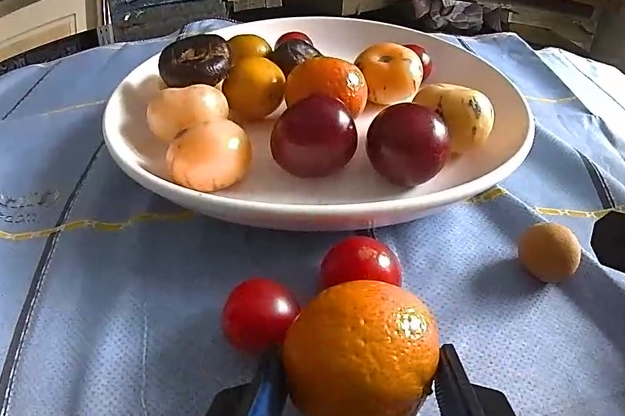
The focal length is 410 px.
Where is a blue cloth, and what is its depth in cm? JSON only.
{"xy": [65, 322], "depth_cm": 13.6}
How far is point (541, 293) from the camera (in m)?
0.172
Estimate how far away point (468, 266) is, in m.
0.180
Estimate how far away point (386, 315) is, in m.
0.105
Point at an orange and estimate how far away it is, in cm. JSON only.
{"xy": [361, 351], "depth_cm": 9.8}
